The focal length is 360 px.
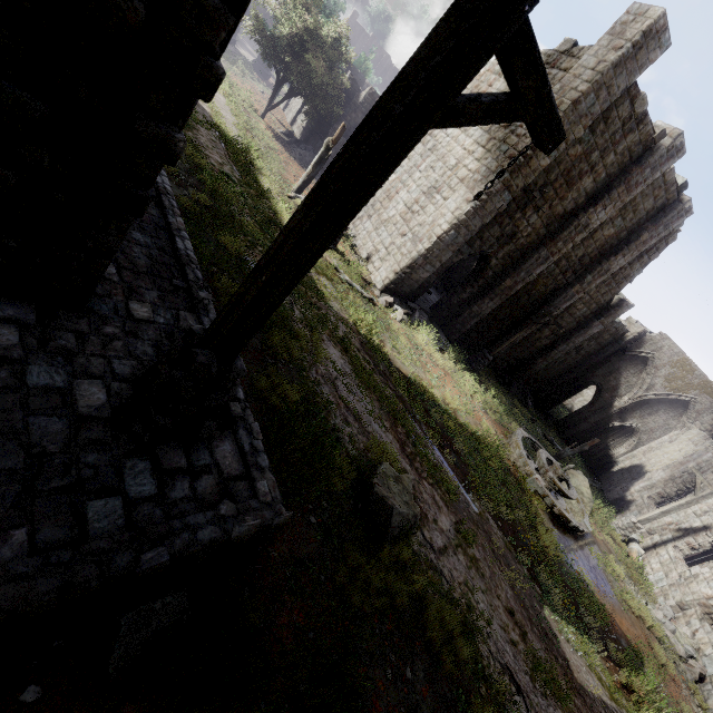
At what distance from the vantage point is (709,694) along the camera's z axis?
11.0 m

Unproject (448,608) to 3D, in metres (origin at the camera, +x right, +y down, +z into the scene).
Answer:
(1.53, 4.19, 5.92)

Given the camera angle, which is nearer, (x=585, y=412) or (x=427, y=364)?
(x=427, y=364)

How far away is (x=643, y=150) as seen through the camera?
569 inches

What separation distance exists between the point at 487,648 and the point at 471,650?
29.5 inches

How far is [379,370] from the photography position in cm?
1045

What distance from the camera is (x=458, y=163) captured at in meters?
15.5

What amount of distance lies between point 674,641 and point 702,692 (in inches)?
49.7

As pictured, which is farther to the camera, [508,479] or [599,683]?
[508,479]

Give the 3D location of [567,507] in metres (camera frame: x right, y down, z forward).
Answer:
(7.93, 5.67, 13.39)

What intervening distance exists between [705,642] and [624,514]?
1007cm

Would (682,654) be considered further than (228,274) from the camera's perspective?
Yes

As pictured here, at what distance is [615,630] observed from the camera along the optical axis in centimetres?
1008

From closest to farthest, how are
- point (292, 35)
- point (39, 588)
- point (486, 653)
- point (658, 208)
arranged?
point (39, 588), point (486, 653), point (658, 208), point (292, 35)

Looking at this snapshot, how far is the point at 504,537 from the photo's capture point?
917 centimetres

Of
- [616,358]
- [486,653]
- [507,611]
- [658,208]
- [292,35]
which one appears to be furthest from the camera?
[616,358]

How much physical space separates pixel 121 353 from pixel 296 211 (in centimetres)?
293

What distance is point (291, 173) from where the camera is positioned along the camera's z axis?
1994 cm

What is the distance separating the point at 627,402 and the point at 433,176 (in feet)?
74.5

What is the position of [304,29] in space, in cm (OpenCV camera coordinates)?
(-312, -1971, 2148)

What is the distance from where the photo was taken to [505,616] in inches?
279

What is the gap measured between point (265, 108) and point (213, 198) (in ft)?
60.4

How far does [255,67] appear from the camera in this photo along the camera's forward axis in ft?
128
